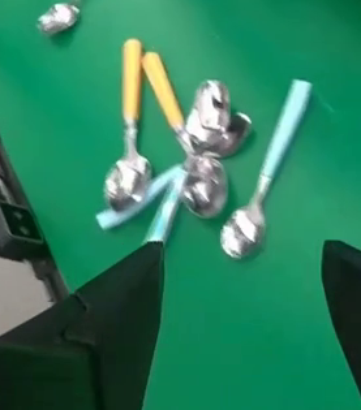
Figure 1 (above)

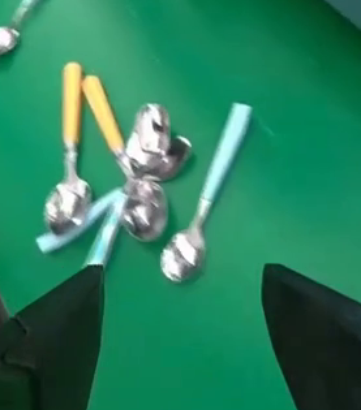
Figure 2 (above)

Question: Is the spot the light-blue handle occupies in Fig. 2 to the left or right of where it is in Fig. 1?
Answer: Left.

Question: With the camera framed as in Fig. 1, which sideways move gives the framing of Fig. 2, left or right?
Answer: Right.

